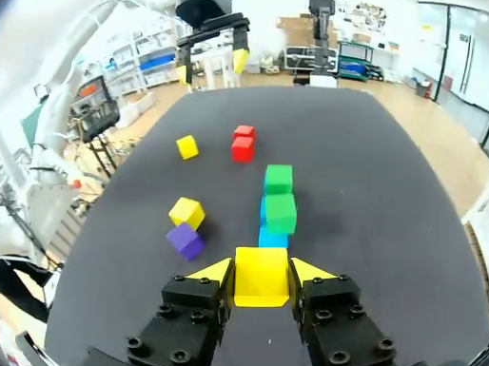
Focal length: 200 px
Which way would a fan aimed from the purple cube located at (185, 240) at the green cube located at (280, 206) push the air, left or right as seen by the camera?
Answer: right
Would sliding the blue cube located at (267, 240) a little rightward in the image bring it nearer to the purple cube located at (185, 240)?
Answer: no
If you're looking at the green cube located at (280, 206) in the image and want to look at the yellow cube located at (187, 209) next, which way do you shift your gaze, right or left?
Answer: left
If I tell someone standing where the camera is to look left of the blue cube located at (267, 240) to find the yellow cube located at (187, 209), is that correct advice?
Answer: yes
